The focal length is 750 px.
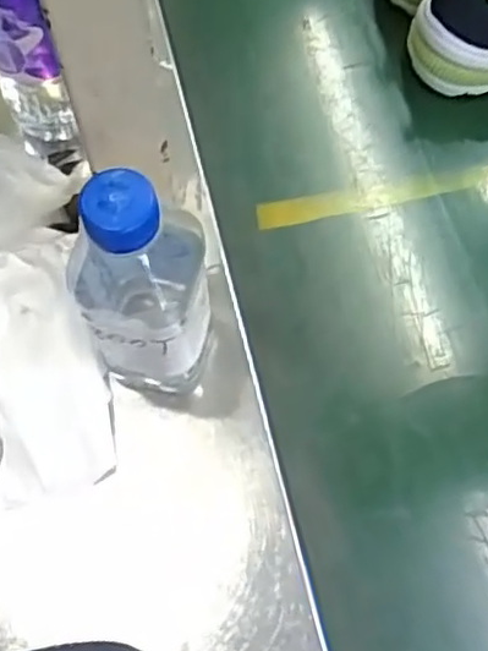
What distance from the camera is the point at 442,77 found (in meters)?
0.54

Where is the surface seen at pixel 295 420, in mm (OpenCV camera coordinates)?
(31, 57, 458)

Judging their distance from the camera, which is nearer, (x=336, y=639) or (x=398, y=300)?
(x=336, y=639)

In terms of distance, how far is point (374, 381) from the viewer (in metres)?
0.47

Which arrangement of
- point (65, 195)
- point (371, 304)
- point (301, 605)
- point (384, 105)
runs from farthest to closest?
point (384, 105), point (371, 304), point (65, 195), point (301, 605)

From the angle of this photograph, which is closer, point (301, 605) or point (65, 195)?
point (301, 605)

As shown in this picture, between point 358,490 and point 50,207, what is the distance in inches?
9.59

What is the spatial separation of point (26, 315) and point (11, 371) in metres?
0.03

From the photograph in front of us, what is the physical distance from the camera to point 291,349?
477mm

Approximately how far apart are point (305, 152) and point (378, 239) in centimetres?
8.3

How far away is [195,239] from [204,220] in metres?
0.12

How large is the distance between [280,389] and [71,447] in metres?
0.13

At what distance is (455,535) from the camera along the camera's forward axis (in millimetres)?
428

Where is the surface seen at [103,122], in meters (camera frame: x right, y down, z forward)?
(-0.065, -0.094, 0.350)

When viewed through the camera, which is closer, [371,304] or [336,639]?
[336,639]

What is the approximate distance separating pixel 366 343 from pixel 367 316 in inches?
0.72

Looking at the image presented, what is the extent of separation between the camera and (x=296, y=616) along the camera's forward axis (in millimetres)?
392

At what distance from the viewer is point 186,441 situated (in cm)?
42.8

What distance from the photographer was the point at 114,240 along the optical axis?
308 mm

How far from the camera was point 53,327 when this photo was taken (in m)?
0.43

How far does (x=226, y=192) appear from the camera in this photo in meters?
0.54

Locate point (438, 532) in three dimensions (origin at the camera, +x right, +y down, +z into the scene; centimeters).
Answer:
(11.1, 11.8, 42.9)

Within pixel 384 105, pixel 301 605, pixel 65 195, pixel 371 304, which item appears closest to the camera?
pixel 301 605
